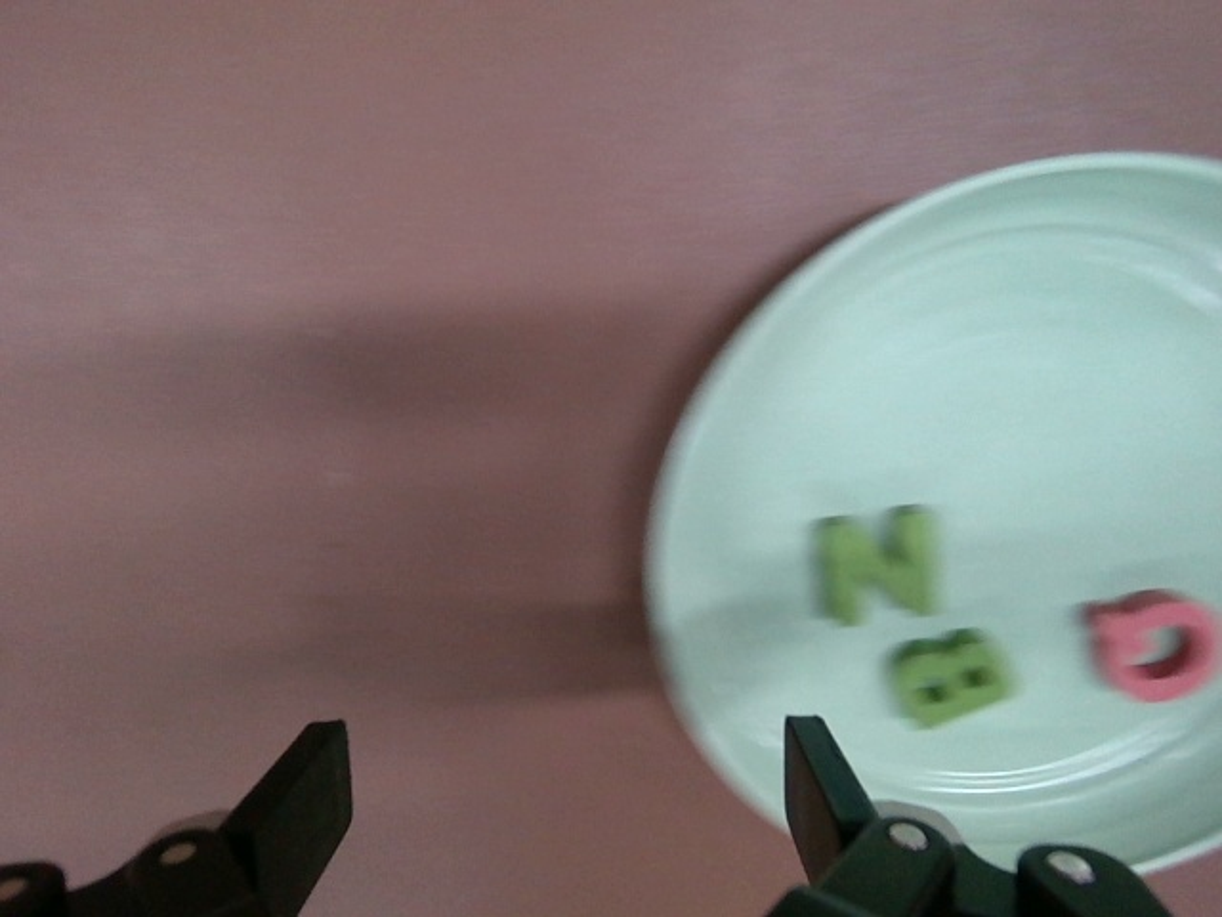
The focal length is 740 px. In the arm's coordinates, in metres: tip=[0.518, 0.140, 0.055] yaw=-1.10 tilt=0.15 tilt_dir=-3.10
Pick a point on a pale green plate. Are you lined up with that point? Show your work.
Pale green plate: at (995, 358)
Spot straight below the gripper: (589, 610)
Gap right in the picture ~ 0.110 m
Gap up in the picture ~ 0.074 m
Picture right, in the arm's axes = (cos(yaw), sin(yaw)) = (cos(-1.10), sin(-1.10)) = (0.454, -0.891)
Picture up, in the arm's axes = (-sin(yaw), cos(yaw)) = (0.891, 0.454)
Move = gap right * picture right + gap up * picture up = 0.110 * (0.454, -0.891) + 0.074 * (0.891, 0.454) = (0.116, -0.064) m
Goal = tip + move = (0.518, 0.140) + (0.116, -0.064) = (0.634, 0.076) m
Length of the move = sqrt(0.116**2 + (-0.064)**2) = 0.132 m
Lined up (within 0.02 m)? 0.132 >= 0.02, so no
